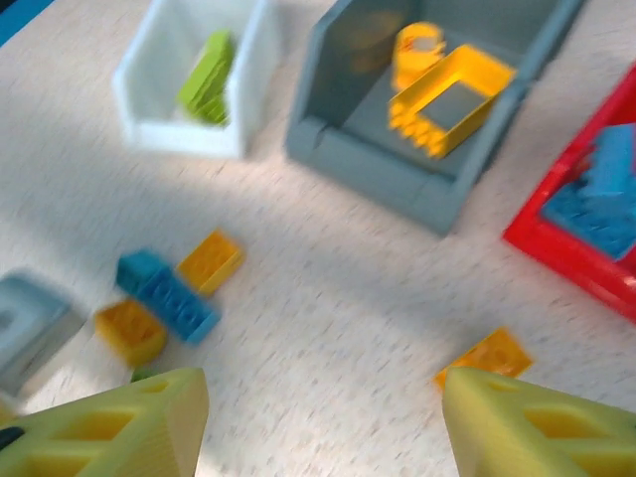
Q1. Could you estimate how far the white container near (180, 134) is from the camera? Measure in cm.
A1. Depth: 35.5 cm.

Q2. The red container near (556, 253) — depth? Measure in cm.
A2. Around 27.4 cm.

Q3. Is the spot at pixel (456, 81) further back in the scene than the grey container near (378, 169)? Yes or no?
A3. yes

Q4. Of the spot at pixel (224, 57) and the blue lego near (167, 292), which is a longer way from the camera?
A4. It would be the spot at pixel (224, 57).

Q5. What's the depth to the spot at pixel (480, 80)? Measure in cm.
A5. Its depth is about 37.5 cm.

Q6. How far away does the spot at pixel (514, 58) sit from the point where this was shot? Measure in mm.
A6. 390 mm from the camera.

